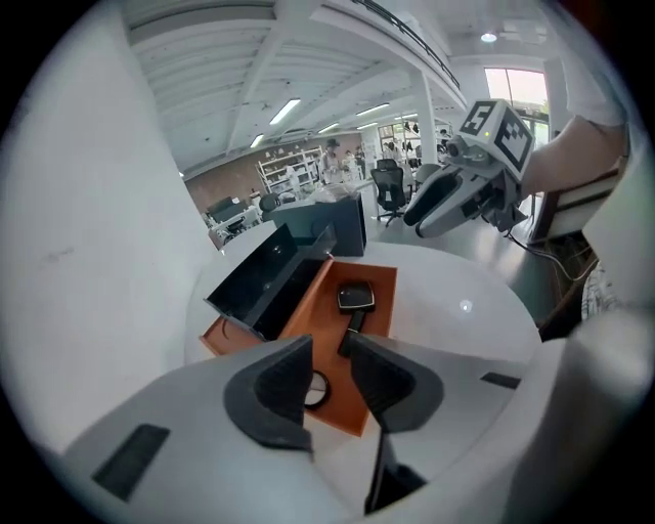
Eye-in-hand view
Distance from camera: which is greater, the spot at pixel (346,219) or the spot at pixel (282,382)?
the spot at pixel (346,219)
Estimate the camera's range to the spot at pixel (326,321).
10.3 in
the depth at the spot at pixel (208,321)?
14.7 in
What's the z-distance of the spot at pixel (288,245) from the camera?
14.6 in
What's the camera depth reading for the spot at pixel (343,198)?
13.1 in
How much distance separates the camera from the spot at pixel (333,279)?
12.7 in
